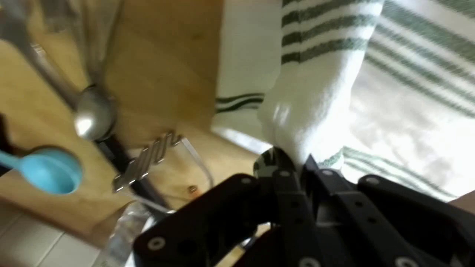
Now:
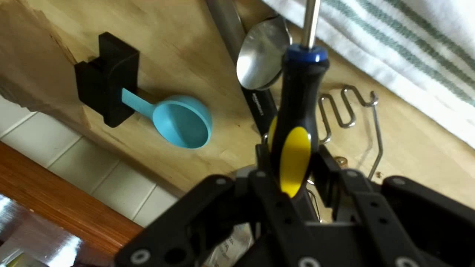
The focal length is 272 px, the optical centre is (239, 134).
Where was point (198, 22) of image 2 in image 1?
[44, 90]
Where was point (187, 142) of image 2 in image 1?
[61, 189]
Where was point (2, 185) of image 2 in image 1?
out of view
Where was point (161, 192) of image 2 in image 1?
[68, 238]
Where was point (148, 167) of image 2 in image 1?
[46, 215]
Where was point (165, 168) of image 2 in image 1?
[61, 214]
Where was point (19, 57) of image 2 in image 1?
out of view
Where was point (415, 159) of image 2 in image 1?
hidden
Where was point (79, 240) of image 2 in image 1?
out of view
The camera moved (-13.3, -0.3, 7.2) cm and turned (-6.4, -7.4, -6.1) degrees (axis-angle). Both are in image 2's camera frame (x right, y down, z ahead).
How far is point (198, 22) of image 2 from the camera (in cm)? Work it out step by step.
Same point in image 1: (44, 90)
Lens distortion: small
Without the rotation = (44, 90) rotated by (6.4, 7.4, 6.1) degrees = (95, 45)
Parallax in x = 95 - 198 = -103 px
Pixels from centre = 95 - 239 = -144 px
Depth = (focal length * move right - pixels from centre * move ahead) / parallax = (272 * (-13.3) - (-144) * 7.2) / (-103) = (-3617.6 - (-1036.8)) / (-103) = -2580.8 / (-103) = 25.1 cm
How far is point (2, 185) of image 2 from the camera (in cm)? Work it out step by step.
Same point in image 1: out of view, so can't triangulate
Estimated depth ≈ 27.6 cm
